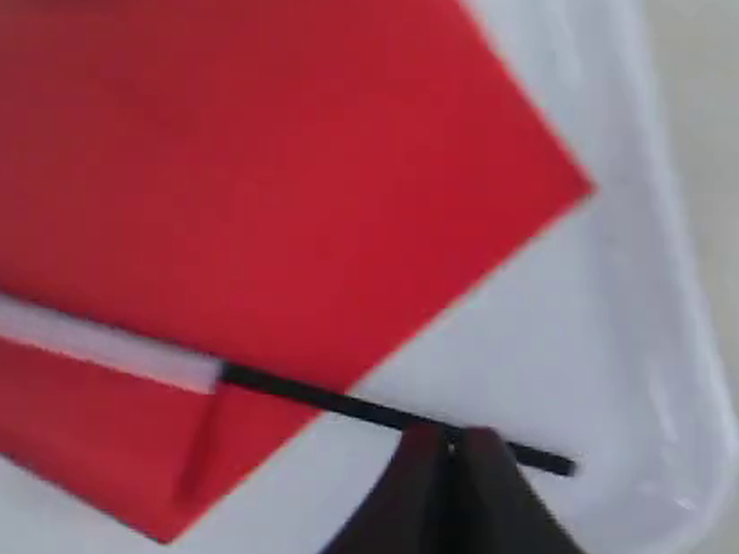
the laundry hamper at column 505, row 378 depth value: Not in view
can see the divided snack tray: False
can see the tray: True
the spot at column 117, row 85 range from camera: 237 mm
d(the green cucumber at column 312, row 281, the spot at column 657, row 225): Not found
